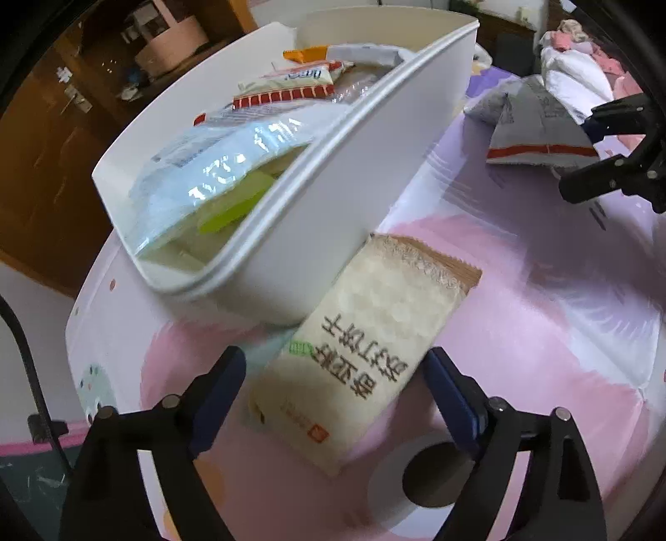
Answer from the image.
1. distance camera the brown packet
11.4 centimeters
2. Would you mind estimating how wide the brown packet is?
5.6 centimeters
3. Please tell me the depth of the white bin as seen from the camera.
7.9 centimeters
